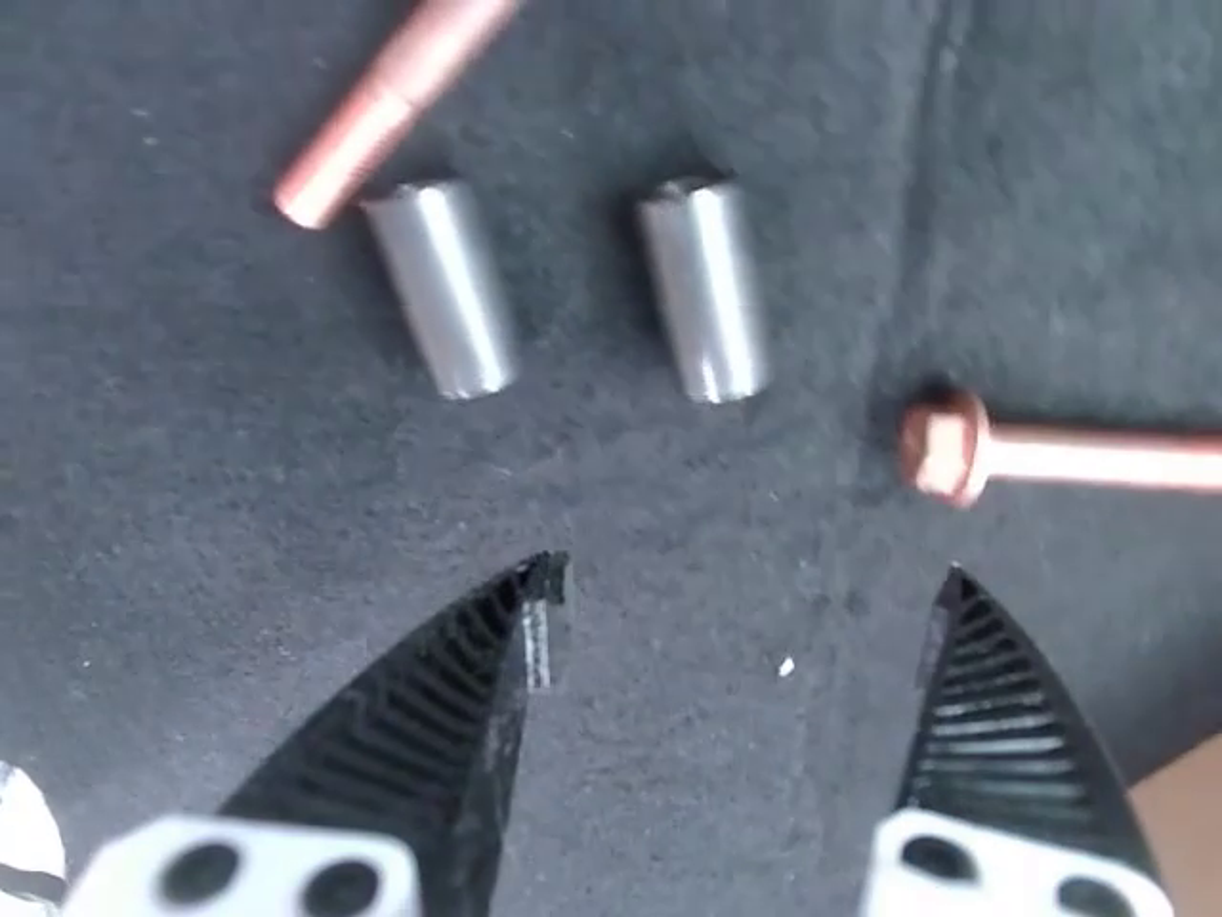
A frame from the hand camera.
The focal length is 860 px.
open gripper how much for the twin tube? Answer in a sentence.
A grasp on the twin tube requires a jaw opening of about 0.7 inches.
real length of the twin tube? Answer in a sentence.
Based on the photo, the length of the twin tube is estimated at 1.7 inches.
What's the distance between the hex-headed bolt located at column 1060, row 455 and the twin tube located at column 701, row 289? Answer in a sentence.
The segment joining the hex-headed bolt and the twin tube has a length of 3.4 inches.
